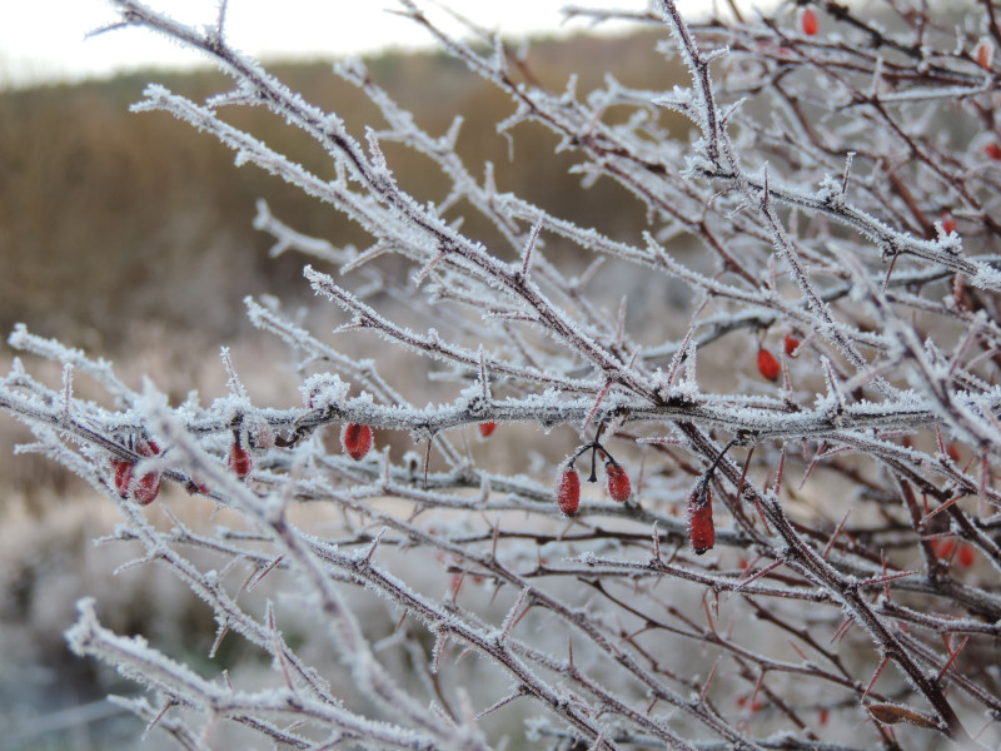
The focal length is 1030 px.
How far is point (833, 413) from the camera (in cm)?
16.9
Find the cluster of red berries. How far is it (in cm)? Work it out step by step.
Pixel: (574, 480)
Edges: (556, 491), (624, 468)
Span in pixels = sqrt((624 - 556)^2 + (491 - 468)^2) = 72 px
Real span ≈ 1.4 cm
Distance = focal length * real span / span in pixels = 1030 * 1.4 / 72 = 20.0 cm
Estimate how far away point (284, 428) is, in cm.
18.6
